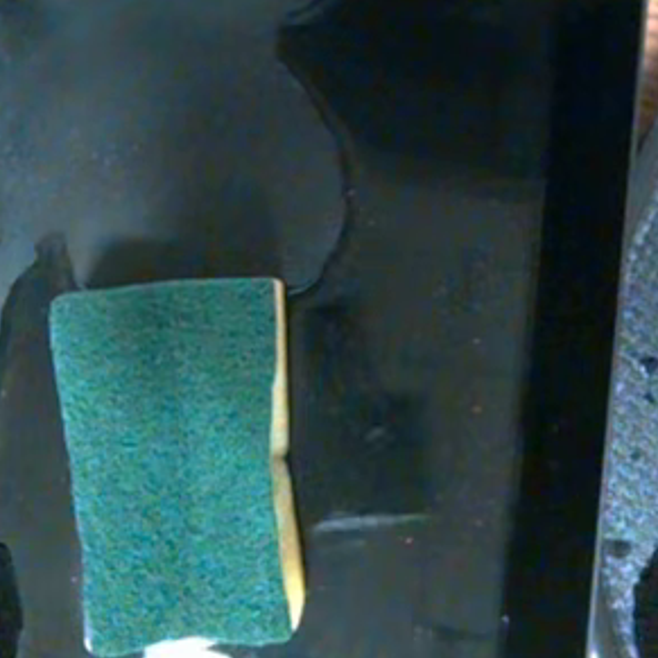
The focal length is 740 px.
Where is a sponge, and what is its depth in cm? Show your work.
Pixel: (170, 365)
Opposite edges: (163, 284), (191, 636)
Span in pixels = sqrt((191 - 163)^2 + (636 - 284)^2) = 353 px
True span: about 8.5 cm
Depth = focal length * true span / span in pixels = 740 * 8.5 / 353 = 17.8 cm
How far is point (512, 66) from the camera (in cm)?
21.7
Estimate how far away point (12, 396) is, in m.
0.21
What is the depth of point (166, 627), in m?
0.18
